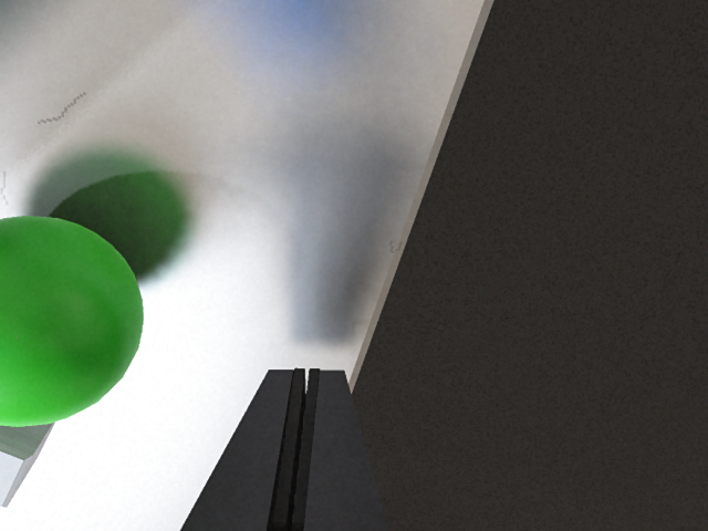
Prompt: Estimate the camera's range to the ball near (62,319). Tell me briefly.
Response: 0.105 meters or so.

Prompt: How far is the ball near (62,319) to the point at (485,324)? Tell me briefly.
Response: About 1.113 meters apart.

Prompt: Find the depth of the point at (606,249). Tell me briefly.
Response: 1.090 meters.

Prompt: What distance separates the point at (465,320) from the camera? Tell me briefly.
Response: Around 1.171 meters.

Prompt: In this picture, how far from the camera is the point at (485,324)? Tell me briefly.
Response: I'd say 1.174 meters.

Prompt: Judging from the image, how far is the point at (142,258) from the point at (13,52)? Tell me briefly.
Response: 0.046 meters

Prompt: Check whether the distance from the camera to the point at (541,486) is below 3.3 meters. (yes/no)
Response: Yes.

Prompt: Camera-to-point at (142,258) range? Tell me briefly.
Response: Depth: 0.137 meters.

